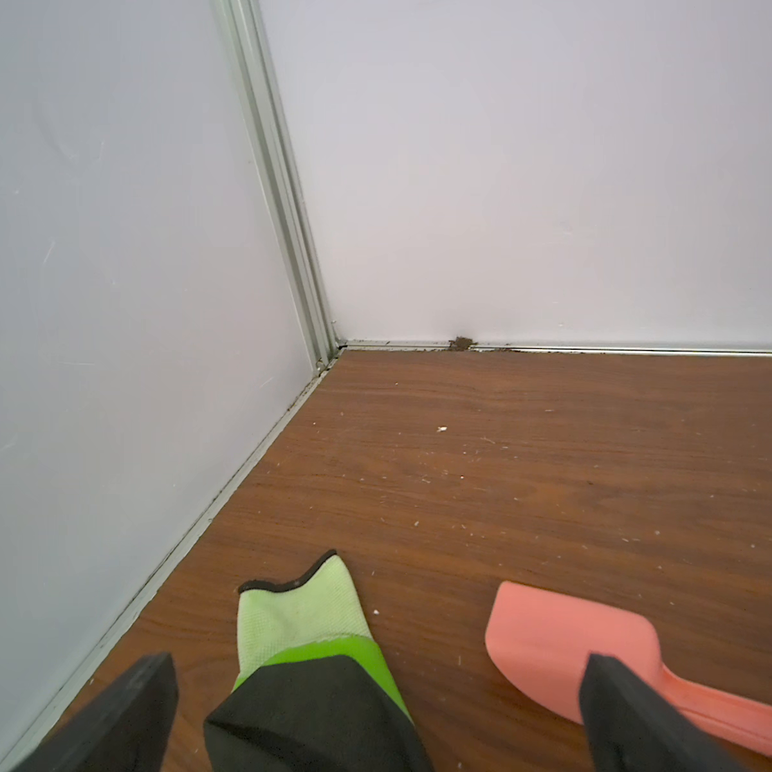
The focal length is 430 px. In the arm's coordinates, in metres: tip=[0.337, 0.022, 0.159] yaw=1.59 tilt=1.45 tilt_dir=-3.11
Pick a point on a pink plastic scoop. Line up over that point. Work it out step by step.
Pink plastic scoop: at (551, 635)
Where the gripper would land: below the image
Offset right in the image ≈ 0.072 m
Offset up in the image ≈ 0.069 m
Image right, in the arm's axes = (cos(yaw), sin(yaw)) = (cos(1.59), sin(1.59)) = (-0.019, 1.000)
Image up, in the arm's axes = (-sin(yaw), cos(yaw)) = (-1.000, -0.019)
Move = offset right × image right + offset up × image up = 0.072 × (-0.019, 1.000) + 0.069 × (-1.000, -0.019) = (-0.070, 0.071) m
New position = tip + move = (0.337, 0.022) + (-0.070, 0.071) = (0.267, 0.093) m
Distance to move = √((-0.070)² + 0.071²) = 0.100 m
Already lined up (within 0.02 m)? 0.100 ≥ 0.02, so no
